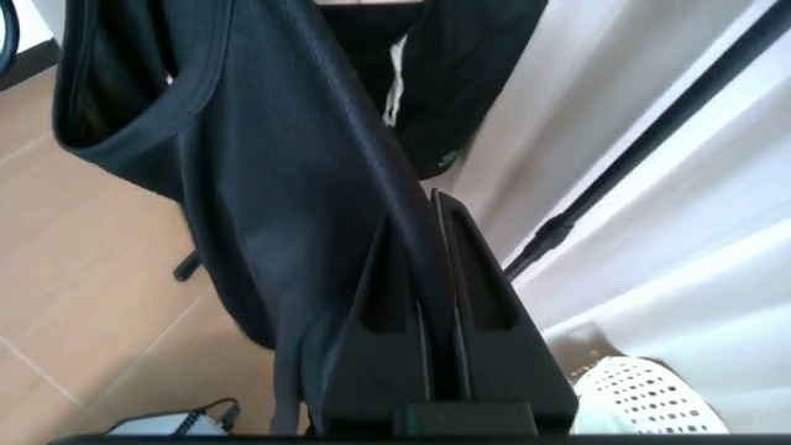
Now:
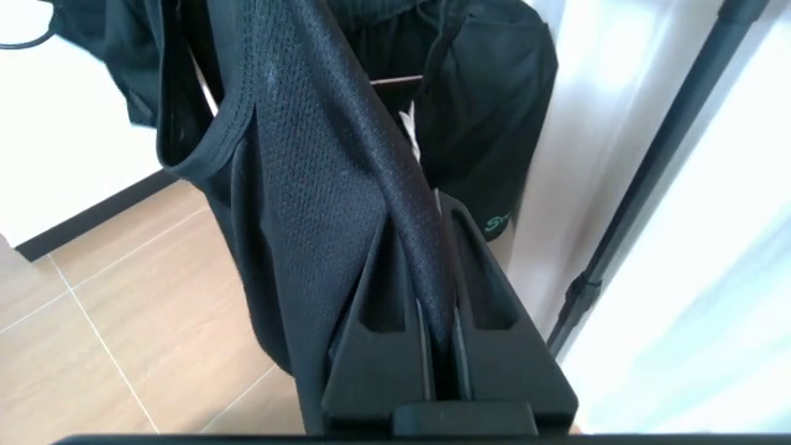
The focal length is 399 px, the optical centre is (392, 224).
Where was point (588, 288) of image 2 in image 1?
[563, 230]
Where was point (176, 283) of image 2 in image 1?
[48, 219]
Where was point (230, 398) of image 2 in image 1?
[147, 341]
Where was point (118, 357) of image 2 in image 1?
out of view
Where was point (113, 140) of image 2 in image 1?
out of view
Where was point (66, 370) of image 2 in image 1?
out of view
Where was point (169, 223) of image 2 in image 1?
[19, 141]
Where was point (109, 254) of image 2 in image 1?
out of view
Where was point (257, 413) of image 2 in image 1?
[183, 352]
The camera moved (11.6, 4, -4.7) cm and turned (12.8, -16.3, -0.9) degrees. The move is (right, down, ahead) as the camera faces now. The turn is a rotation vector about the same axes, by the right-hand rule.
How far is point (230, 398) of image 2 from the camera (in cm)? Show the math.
In image 1: (147, 341)
Lens distortion: small
Corrected for the turn = (147, 341) rotated by (-12.8, 16.3, 0.9) degrees = (267, 421)
Disparity in x = 267 − 230 = 37 px
Pixels from centre = 267 − 392 = -125 px
Depth = (focal length × move right − pixels from centre × move ahead) / disparity = (399 × 11.6 − (-125) × (-4.7)) / 37 = (4628.4 − 587.5) / 37 = 4040.9 / 37 = 109.2 cm
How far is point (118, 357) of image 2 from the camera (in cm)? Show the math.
In image 1: out of view, so can't triangulate
Estimated depth ≈ 117.3 cm
